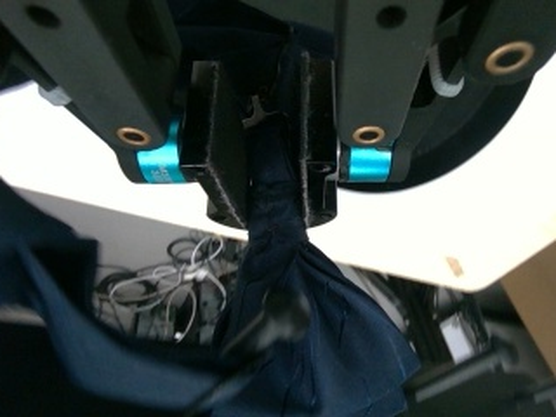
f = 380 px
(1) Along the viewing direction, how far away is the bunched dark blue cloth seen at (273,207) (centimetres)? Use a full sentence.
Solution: Along the camera's viewing axis, the bunched dark blue cloth seen at (273,207) is 9.9 centimeters out.
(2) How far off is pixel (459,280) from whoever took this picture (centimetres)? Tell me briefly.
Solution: From the lens, pixel (459,280) is about 46.4 centimeters away.
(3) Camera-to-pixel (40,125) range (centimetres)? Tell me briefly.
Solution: The scene depth at pixel (40,125) is 24.4 centimeters.
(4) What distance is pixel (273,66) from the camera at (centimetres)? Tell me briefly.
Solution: The depth of pixel (273,66) is 9.4 centimeters.
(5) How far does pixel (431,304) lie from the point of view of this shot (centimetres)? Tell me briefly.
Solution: Pixel (431,304) has a depth from the camera of 119.7 centimeters.
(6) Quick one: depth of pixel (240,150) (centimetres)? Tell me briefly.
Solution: The range from the camera to pixel (240,150) is 9.6 centimeters.
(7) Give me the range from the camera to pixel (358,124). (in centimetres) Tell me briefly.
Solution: The camera's distance to pixel (358,124) comes out to 6.4 centimeters.
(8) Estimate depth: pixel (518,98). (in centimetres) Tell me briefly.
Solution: The range from the camera to pixel (518,98) is 21.8 centimeters.
